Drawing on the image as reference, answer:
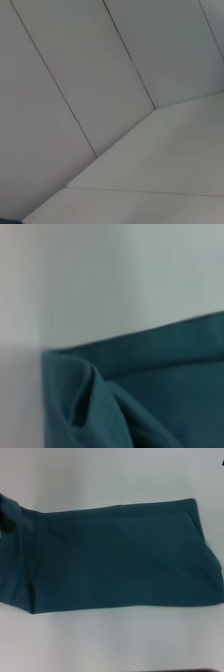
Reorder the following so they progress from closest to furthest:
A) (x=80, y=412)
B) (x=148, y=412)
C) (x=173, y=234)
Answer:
1. (x=80, y=412)
2. (x=148, y=412)
3. (x=173, y=234)

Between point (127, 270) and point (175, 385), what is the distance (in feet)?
0.40

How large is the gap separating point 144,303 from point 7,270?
0.13m

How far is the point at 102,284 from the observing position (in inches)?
13.50

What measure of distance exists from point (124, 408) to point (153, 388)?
0.04 meters

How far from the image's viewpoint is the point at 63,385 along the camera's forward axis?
290 mm

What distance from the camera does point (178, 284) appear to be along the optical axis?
0.40 m

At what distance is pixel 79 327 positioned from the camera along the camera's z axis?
318mm

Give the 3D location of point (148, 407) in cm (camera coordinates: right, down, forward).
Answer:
(3.3, 6.4, 33.2)

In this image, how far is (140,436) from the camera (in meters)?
0.32

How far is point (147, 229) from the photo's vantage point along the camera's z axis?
394 millimetres

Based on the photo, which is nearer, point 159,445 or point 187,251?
point 159,445

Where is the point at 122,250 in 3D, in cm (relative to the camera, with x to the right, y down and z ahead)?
(1.0, -8.5, 36.7)

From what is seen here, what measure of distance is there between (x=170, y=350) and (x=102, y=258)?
110 millimetres

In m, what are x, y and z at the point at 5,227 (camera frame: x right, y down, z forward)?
(-0.087, -0.089, 0.307)

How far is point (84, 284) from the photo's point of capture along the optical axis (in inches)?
13.08

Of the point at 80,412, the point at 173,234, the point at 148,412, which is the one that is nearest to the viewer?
the point at 80,412

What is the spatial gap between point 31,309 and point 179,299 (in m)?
0.17

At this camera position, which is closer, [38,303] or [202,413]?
[38,303]

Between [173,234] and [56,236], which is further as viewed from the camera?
[173,234]

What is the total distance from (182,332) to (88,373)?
0.13 m

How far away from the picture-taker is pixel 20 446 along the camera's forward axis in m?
0.27

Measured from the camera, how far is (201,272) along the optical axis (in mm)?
421
